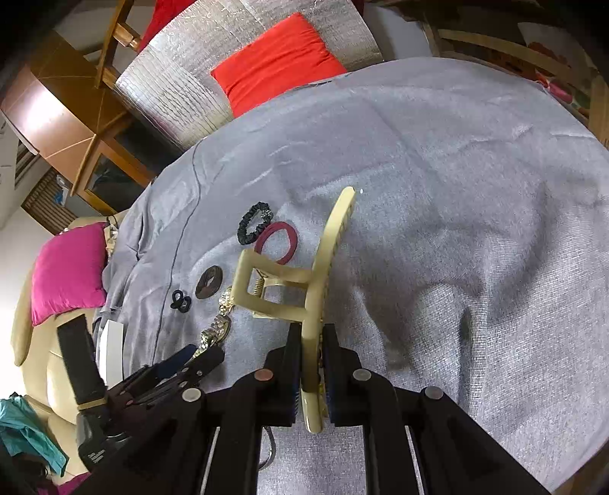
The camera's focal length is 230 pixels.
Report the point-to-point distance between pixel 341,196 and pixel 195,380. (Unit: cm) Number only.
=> 18.2
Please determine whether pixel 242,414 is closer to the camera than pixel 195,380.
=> Yes.
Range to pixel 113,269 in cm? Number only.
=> 57.1
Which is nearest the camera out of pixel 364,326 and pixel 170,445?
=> pixel 170,445
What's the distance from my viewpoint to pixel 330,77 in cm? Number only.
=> 52.4
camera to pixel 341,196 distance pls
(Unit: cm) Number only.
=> 12.6
